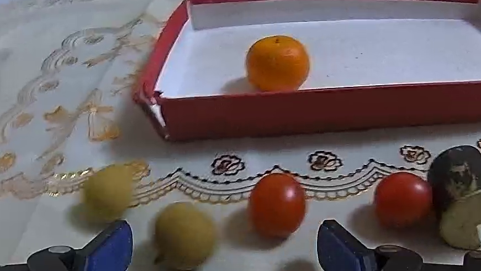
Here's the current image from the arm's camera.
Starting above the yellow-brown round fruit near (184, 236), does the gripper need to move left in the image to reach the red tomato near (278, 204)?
No
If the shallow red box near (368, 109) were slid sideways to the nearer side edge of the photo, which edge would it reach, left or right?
Right
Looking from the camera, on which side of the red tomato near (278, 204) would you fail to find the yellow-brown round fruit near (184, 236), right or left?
Right
